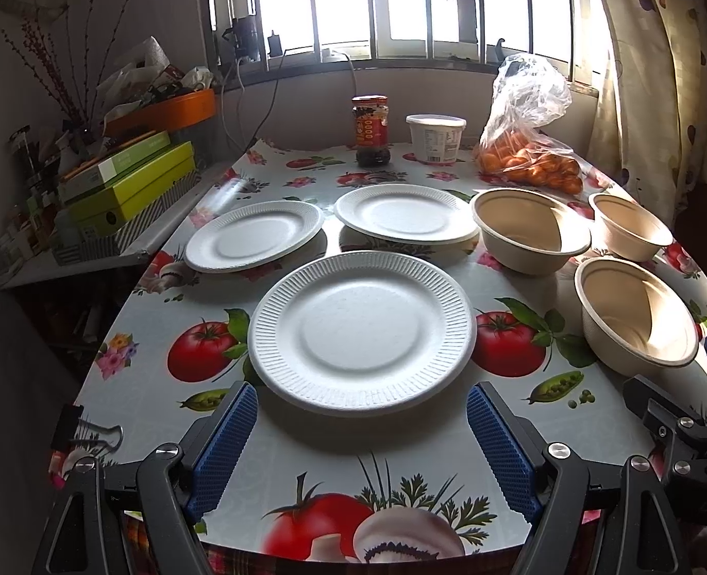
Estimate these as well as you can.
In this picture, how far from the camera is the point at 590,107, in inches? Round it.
24in.
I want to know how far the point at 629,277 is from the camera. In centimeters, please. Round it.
21cm.
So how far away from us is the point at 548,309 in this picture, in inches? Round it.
10in.
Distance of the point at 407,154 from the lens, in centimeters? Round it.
64cm.
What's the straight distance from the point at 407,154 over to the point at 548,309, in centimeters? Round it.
51cm.
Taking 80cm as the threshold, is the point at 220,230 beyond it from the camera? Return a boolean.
False
